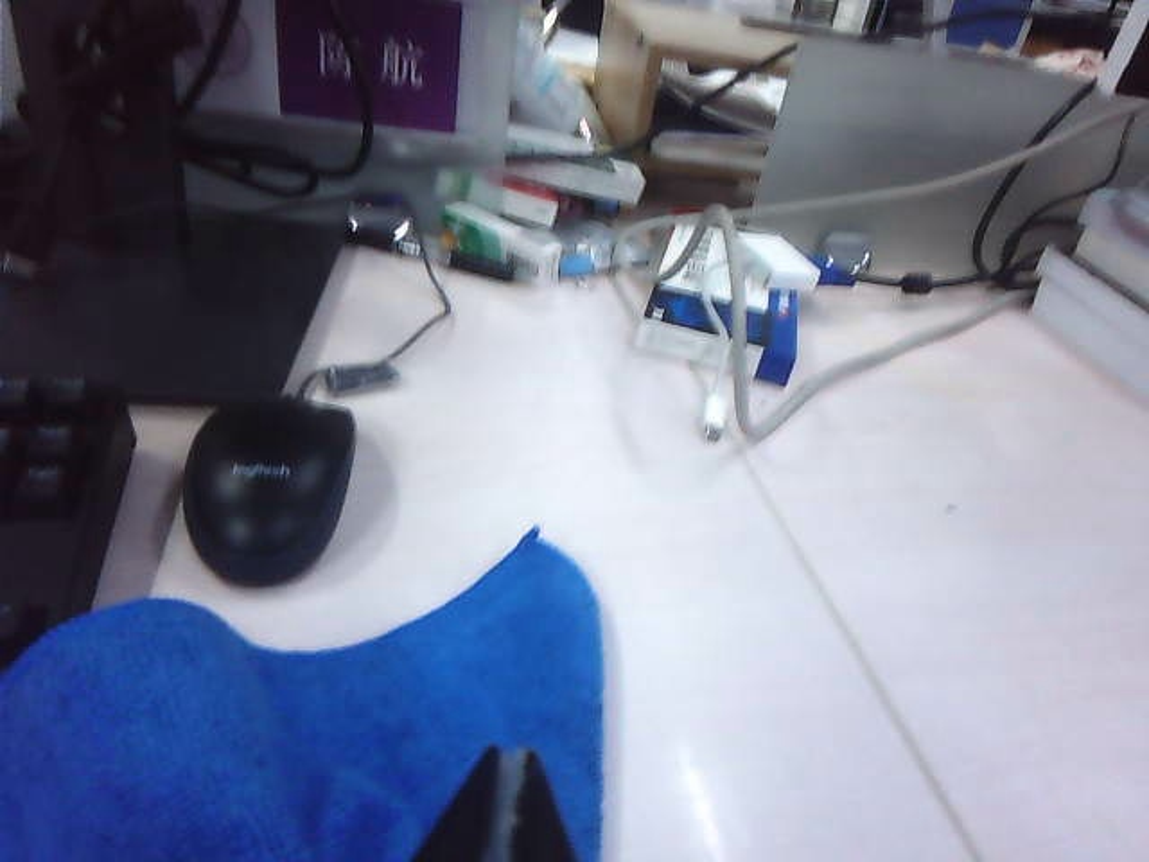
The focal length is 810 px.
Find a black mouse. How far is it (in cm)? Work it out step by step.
Pixel: (270, 462)
Opposite edges: (186, 472), (342, 507)
Apparent size = sqrt((342 - 186)**2 + (507 - 472)**2) = 160 px
Real size ~ 5.8 cm
Distance from the camera = focal length * real size / apparent size = 810 * 5.8 / 160 = 29.4 cm
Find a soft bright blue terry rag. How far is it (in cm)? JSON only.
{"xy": [162, 737], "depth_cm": 17.8}
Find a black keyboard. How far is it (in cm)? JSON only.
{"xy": [65, 426], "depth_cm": 30.1}
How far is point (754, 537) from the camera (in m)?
0.375
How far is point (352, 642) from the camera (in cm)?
29.2
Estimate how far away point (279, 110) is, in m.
0.517
